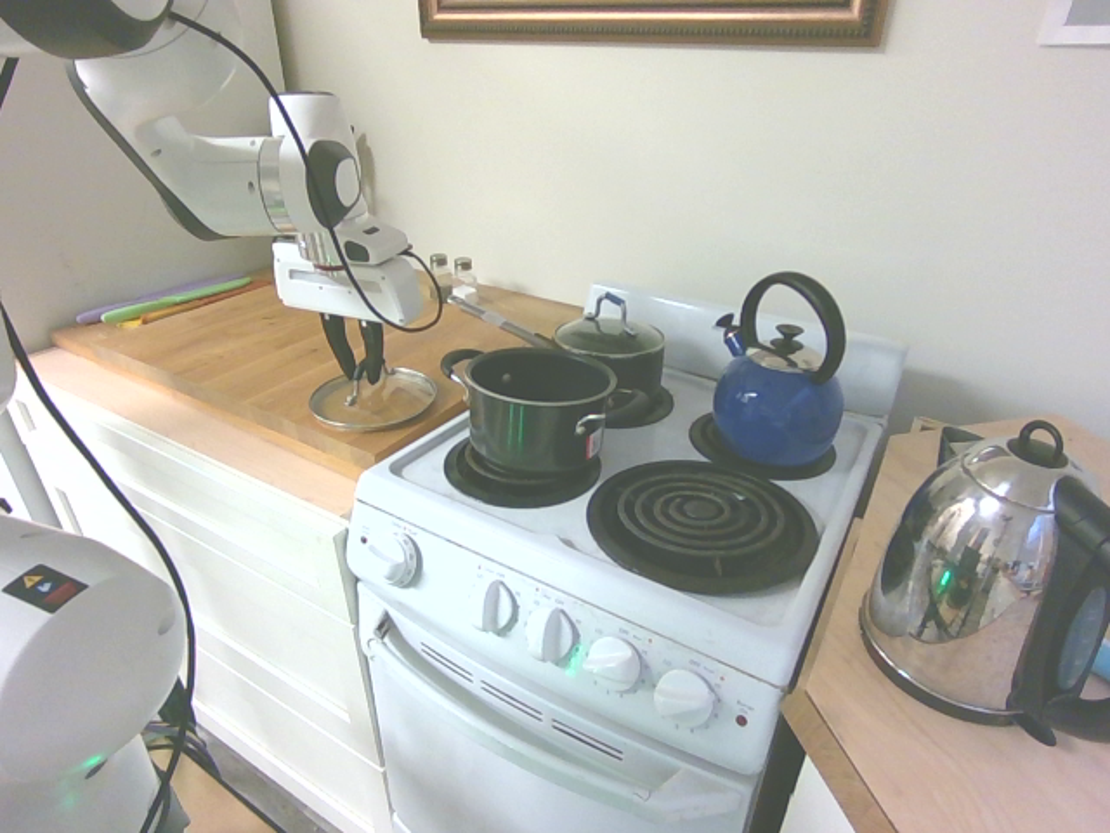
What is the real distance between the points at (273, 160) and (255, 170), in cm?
1.9
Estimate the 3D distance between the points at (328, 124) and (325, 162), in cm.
7.6
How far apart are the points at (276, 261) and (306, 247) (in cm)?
9.2
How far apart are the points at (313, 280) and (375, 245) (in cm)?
12.4
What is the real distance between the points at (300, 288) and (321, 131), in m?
0.222
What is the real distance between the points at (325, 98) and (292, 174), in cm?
12.1
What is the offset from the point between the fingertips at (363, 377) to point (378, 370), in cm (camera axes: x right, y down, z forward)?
2.6, -0.8, -1.8
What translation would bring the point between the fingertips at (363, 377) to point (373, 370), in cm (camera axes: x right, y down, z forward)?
2.2, -0.7, -3.0
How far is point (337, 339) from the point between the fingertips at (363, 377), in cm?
6.2
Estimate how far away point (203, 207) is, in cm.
66.2
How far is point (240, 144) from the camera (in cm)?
66.3
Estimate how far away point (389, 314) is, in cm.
81.3
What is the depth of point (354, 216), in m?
0.778
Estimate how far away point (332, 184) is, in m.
0.670
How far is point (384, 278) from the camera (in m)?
0.780
